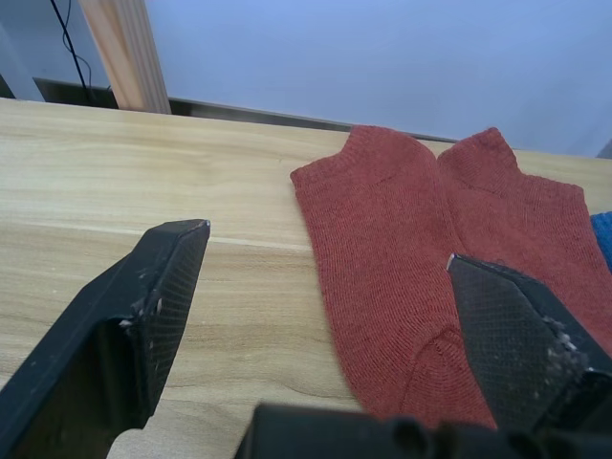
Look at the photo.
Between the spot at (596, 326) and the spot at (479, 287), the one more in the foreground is the spot at (479, 287).
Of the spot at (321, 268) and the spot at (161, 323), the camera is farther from the spot at (321, 268).
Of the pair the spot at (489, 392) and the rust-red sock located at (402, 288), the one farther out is the rust-red sock located at (402, 288).
